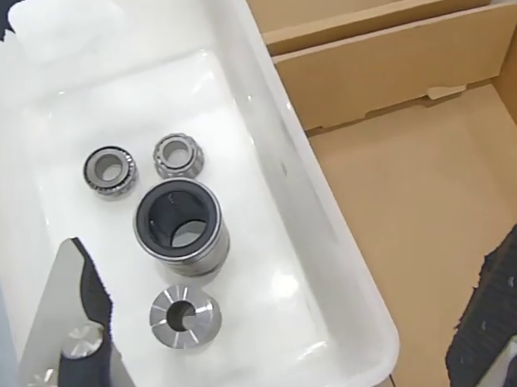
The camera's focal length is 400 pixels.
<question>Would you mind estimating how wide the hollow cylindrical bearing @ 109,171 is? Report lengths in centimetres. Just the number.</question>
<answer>3.8</answer>
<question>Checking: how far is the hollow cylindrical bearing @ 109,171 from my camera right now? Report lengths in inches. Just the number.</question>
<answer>12.1</answer>
